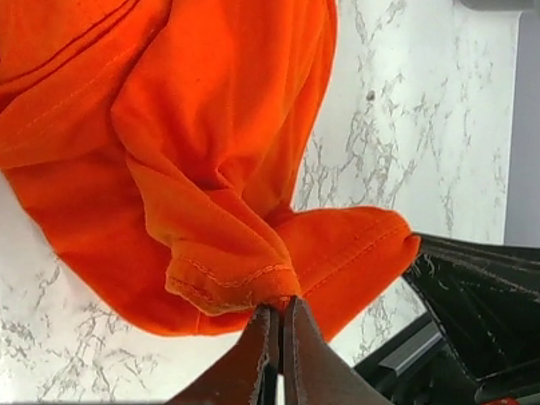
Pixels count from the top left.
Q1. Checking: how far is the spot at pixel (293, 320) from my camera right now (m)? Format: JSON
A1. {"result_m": 0.119}

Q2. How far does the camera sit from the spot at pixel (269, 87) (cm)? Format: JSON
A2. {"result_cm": 22.8}

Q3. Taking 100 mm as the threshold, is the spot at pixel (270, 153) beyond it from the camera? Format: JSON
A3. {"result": true}

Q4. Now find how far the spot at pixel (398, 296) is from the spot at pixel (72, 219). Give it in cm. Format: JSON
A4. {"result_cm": 35.3}

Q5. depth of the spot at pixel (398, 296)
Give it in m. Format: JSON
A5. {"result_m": 0.498}

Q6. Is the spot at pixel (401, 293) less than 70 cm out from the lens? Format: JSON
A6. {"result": true}

